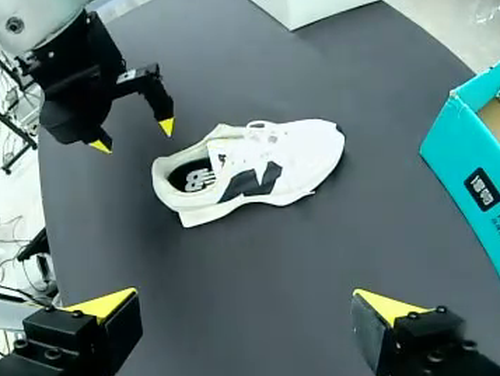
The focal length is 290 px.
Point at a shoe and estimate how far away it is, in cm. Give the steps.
Location: (245, 169)
Opposite edges: (154, 187), (345, 143)
Span in pixels = sqrt((345 - 154)^2 + (187 - 143)^2) = 196 px
Actual span ≈ 28.6 cm
Distance = focal length * actual span / span in pixels = 290 * 28.6 / 196 = 42.3 cm
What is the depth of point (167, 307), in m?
0.410
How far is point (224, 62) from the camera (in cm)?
59.4
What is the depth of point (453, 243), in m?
0.371
